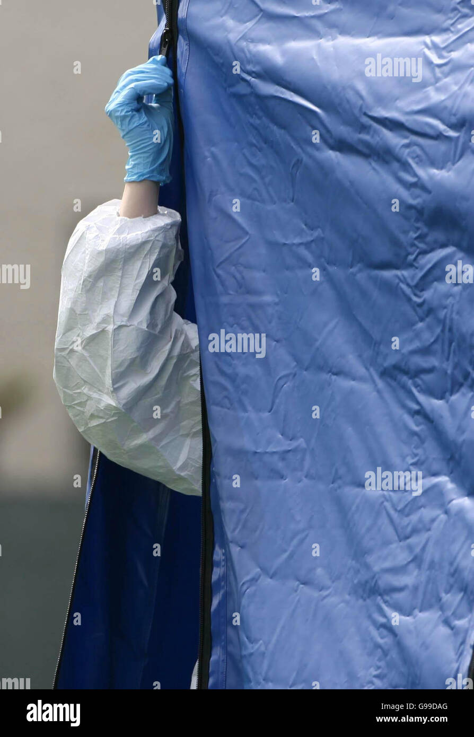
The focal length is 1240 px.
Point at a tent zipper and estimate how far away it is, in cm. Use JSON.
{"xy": [77, 565], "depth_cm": 138.9}
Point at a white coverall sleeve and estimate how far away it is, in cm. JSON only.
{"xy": [129, 345], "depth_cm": 123.7}
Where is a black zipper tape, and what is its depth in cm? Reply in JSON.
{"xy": [205, 551], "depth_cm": 122.7}
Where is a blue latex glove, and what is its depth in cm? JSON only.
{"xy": [145, 119], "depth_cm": 123.3}
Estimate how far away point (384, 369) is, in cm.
109.2
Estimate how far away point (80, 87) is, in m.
1.842
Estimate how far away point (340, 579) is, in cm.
111.3
